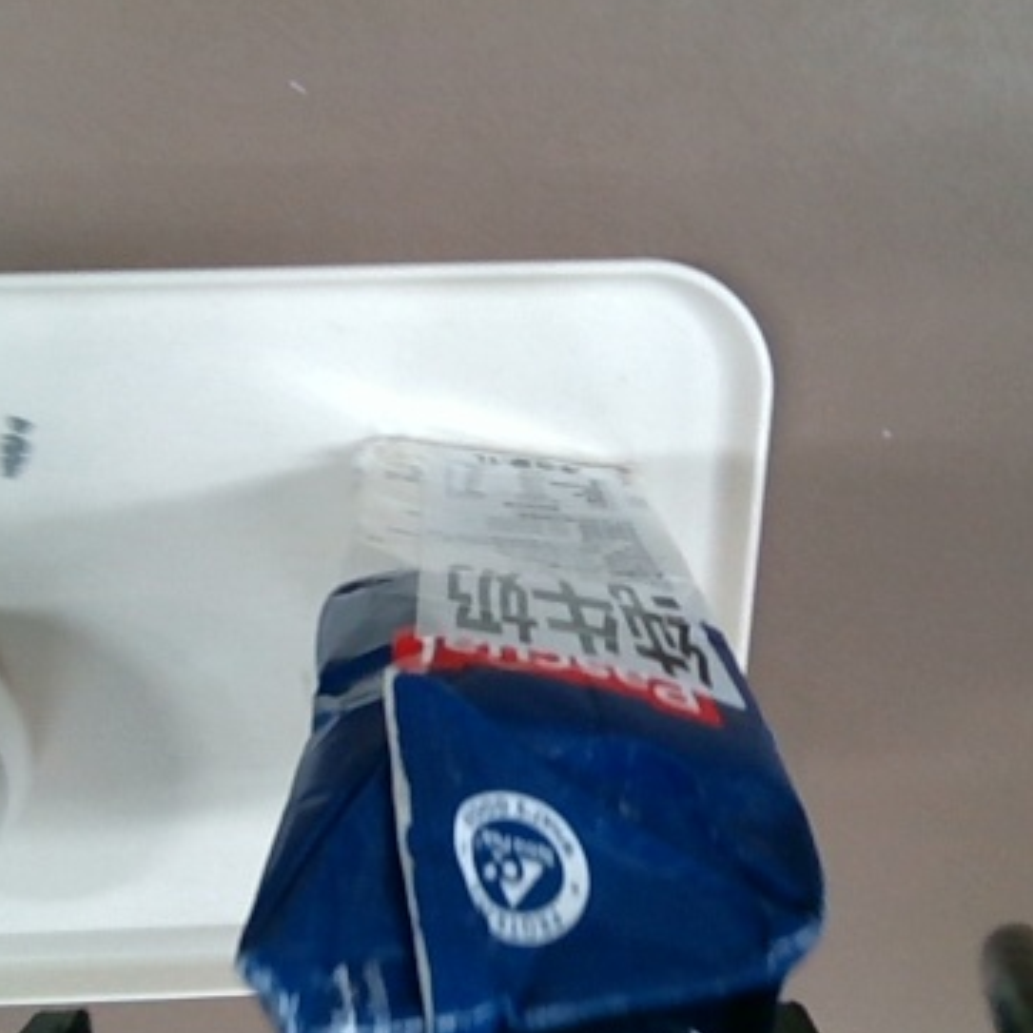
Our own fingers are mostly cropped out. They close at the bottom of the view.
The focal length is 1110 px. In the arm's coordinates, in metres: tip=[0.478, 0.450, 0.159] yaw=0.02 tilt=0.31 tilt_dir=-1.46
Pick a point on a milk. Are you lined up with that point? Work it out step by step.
Milk: pixel (535, 900)
Spot straight below the gripper: (431, 597)
Error right in the picture ≈ 0.015 m
Error up in the picture ≈ 0.040 m (measured in the arm's xy plane; from this camera angle, the point appears below the landing spot)
Picture right, in the arm's axes = (cos(yaw), sin(yaw)) = (cos(0.02), sin(0.02)) = (1.000, 0.020)
Picture up, in the arm's axes = (-sin(yaw), cos(yaw)) = (-0.020, 1.000)
Move = error right × picture right + error up × picture up = 0.015 × (1.000, 0.020) + 0.040 × (-0.020, 1.000) = (0.014, 0.040) m
Target = tip + move = (0.478, 0.450) + (0.014, 0.040) = (0.492, 0.490) m
Distance to move = √(0.014² + 0.040²) = 0.042 m
Lined up (within 0.02 m)? 0.042 ≥ 0.02, so no
